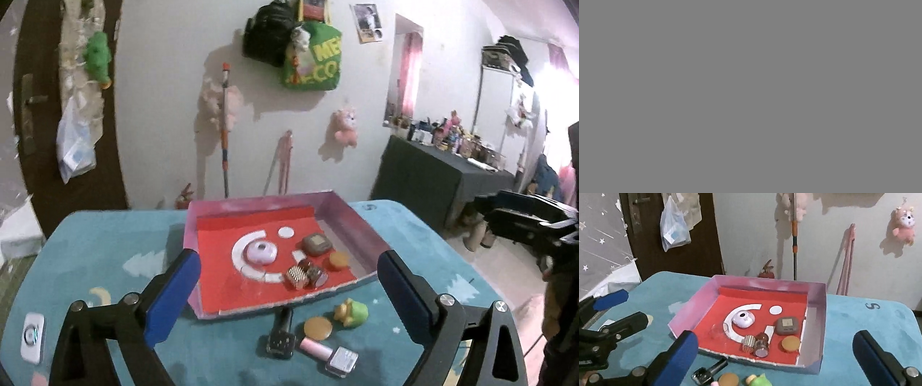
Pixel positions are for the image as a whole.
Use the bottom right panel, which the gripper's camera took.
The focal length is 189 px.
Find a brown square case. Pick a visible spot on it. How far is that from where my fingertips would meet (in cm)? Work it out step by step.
Where the fingertips would meet: pixel (776, 330), depth: about 12.9 cm
Brown square case: pixel (787, 326), depth: about 40.1 cm
Ahead = object depth - fingertip depth = 40.1 - 12.9 = 27.2 cm
Right of the fingertips: about 2.6 cm
Down from the fingertips: about 6.9 cm
Total distance = sqrt(ahead^2 + right^2 + down^2) = sqrt(27.2^2 + 2.6^2 + 6.9^2) = 28.2 cm
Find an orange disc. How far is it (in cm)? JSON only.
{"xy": [790, 344], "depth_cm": 35.7}
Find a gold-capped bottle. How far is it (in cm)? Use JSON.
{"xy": [758, 343], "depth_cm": 35.3}
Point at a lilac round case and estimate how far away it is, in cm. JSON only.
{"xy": [744, 318], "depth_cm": 42.2}
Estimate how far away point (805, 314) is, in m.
0.45
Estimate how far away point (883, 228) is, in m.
1.08
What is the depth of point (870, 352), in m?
0.08
